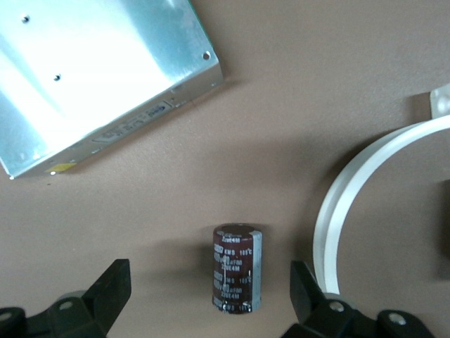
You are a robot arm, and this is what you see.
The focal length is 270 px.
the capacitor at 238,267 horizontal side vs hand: right
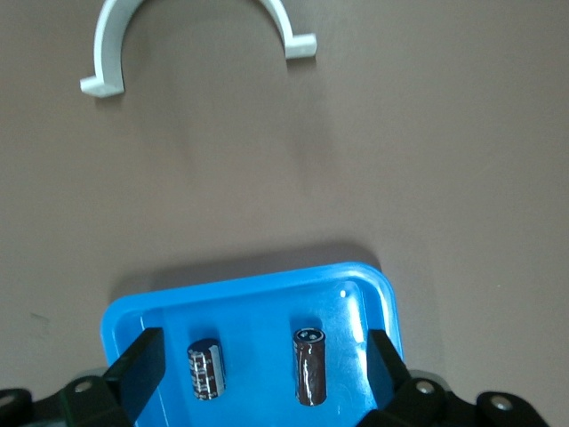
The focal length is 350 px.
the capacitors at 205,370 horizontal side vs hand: left
